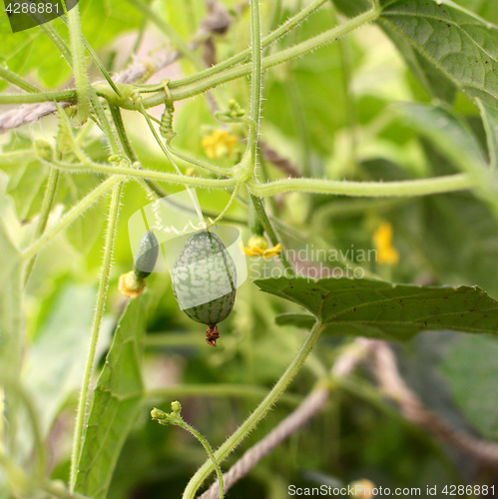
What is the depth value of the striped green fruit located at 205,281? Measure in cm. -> 15.7
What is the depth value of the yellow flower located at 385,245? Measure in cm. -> 25.0
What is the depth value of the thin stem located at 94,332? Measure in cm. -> 16.5
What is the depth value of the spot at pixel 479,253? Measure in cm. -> 27.5
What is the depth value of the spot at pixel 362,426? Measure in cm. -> 27.6
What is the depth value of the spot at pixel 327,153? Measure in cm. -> 30.4
